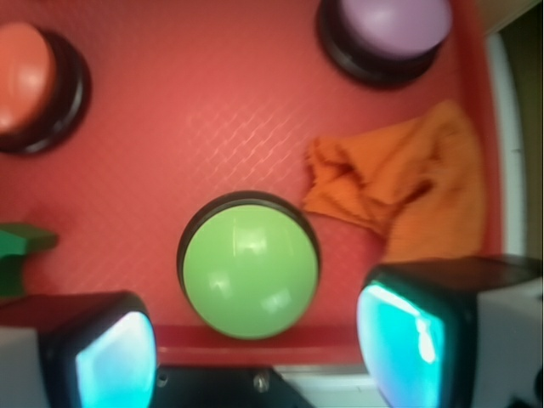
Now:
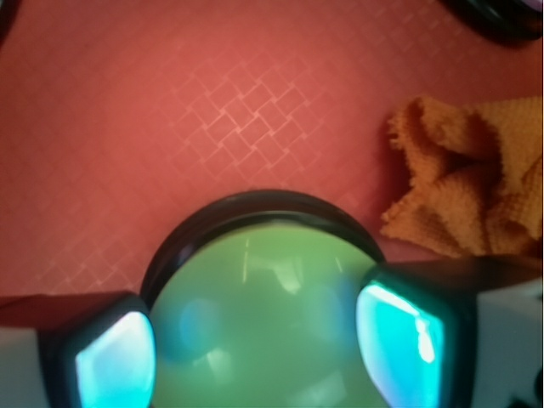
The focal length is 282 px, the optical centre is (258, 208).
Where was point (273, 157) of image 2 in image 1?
[246, 173]
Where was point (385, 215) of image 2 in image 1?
[305, 199]
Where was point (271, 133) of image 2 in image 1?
[244, 160]
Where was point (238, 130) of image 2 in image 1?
[225, 160]
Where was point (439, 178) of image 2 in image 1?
[335, 178]
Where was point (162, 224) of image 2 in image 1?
[187, 214]
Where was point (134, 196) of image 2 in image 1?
[171, 200]
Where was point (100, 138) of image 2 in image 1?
[151, 169]
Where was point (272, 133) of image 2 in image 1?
[244, 160]
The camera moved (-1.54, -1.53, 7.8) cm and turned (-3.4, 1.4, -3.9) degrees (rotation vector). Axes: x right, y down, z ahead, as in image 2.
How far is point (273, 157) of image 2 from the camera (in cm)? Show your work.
Match in image 1: (246, 173)
Lens distortion: small
Corrected for the turn = (246, 173) rotated by (3.4, -1.4, 3.9) degrees = (242, 155)
Parallax in x = 242 − 273 = -31 px
Pixels from centre = 242 − 258 = -16 px
Depth = (focal length × move right − pixels from centre × move ahead) ÷ parallax = (282 × (-1.54) − (-16) × 7.8) ÷ (-31) = (-434.28 − (-124.8)) ÷ (-31) = -309.48 ÷ (-31) = 10.0 cm
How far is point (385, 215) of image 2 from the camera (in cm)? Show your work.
Match in image 1: (305, 199)
Lens distortion: small
Corrected for the turn = (305, 199) rotated by (3.4, -1.4, 3.9) degrees = (299, 185)
Parallax in x = 299 − 385 = -86 px
Pixels from centre = 299 − 258 = 41 px
Depth = (focal length × move right − pixels from centre × move ahead) ÷ parallax = (282 × (-1.54) − 41 × 7.8) ÷ (-86) = (-434.28 − 319.8) ÷ (-86) = -754.08 ÷ (-86) = 8.8 cm
